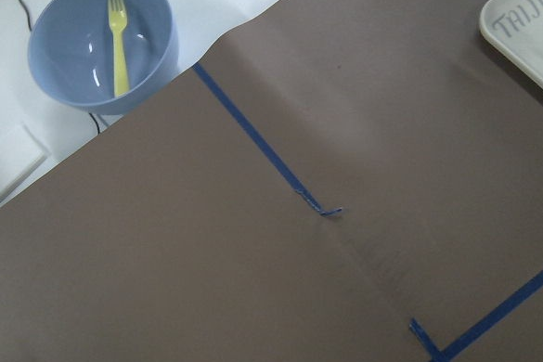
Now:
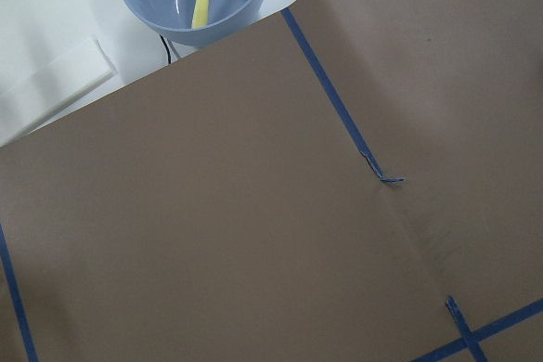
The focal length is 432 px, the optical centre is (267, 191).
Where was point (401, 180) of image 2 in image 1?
[340, 210]
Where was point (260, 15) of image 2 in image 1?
[178, 70]
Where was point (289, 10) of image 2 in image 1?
[199, 65]
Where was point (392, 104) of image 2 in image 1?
[317, 136]
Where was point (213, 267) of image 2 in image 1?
[170, 338]
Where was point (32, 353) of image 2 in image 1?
out of view
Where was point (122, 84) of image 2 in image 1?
[54, 164]
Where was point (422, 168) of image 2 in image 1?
[359, 193]
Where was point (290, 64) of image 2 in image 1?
[211, 116]
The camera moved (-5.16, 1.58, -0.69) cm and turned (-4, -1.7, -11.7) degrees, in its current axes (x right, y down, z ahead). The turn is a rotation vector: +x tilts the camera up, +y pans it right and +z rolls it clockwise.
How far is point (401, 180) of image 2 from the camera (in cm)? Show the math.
In image 1: (340, 210)
Lens distortion: small
Without the rotation = (340, 210) rotated by (4, 1.7, 11.7) degrees = (351, 196)
Shift in x = 351 - 401 = -50 px
Pixels from centre = 351 - 267 = 84 px
Depth = (focal length * move right - pixels from centre * move ahead) / shift = (432 * (-5.16) - 84 * (-0.69)) / (-50) = (-2229.12 - (-57.96)) / (-50) = -2171.16 / (-50) = 43.4 cm
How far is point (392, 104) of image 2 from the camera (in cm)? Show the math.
In image 1: (317, 136)
Lens distortion: small
Without the rotation = (317, 136) rotated by (4, 1.7, 11.7) degrees = (344, 118)
Shift in x = 344 - 392 = -48 px
Pixels from centre = 344 - 267 = 77 px
Depth = (focal length * move right - pixels from centre * move ahead) / shift = (432 * (-5.16) - 77 * (-0.69)) / (-48) = (-2229.12 - (-53.13)) / (-48) = -2175.99 / (-48) = 45.3 cm
